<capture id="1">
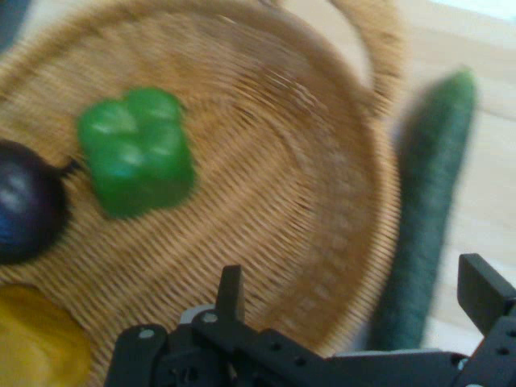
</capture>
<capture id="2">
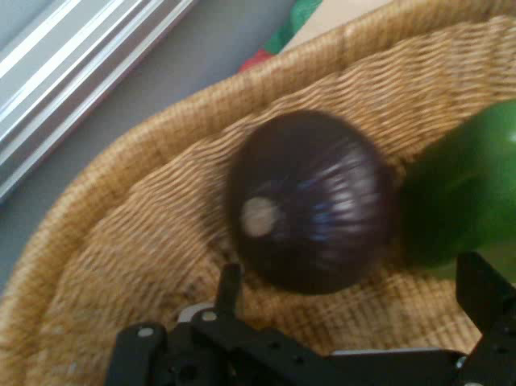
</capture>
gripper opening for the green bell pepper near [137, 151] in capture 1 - 58 millimeters
